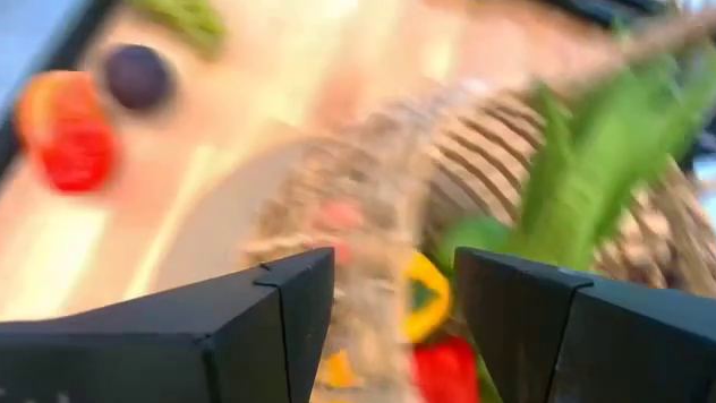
Checking: how far is pixel column 435, row 80 from my camera right now?
A. 470 millimetres
B. 987 millimetres
C. 324 millimetres
D. 681 millimetres
A
Checking: how far is pixel column 642, row 169 from my camera right now?
A. 108 millimetres
B. 444 millimetres
C. 219 millimetres
C
Checking: how far is pixel column 467, row 302 from my camera right now?
A. 315 millimetres
B. 56 millimetres
C. 177 millimetres
D. 100 millimetres
D
Checking: how far is pixel column 204, row 147 from my camera right now?
A. 605 millimetres
B. 390 millimetres
B
Checking: how far is pixel column 597, row 117 from my camera right now?
A. 116 millimetres
B. 197 millimetres
B
Checking: how far is pixel column 340, row 118 from my camera right now?
A. 922 millimetres
B. 429 millimetres
B
Camera distance of pixel column 81, row 128?
A. 327 millimetres
B. 597 millimetres
A
